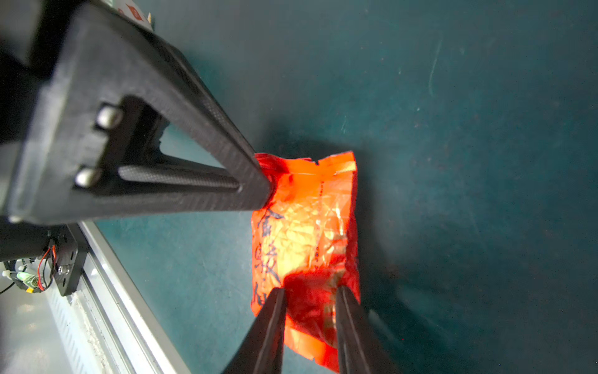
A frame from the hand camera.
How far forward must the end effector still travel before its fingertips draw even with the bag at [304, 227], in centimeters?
1.5 cm.
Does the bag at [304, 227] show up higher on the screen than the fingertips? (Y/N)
Y.
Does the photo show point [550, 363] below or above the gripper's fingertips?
Below.
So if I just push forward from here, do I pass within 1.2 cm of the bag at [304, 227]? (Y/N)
N.
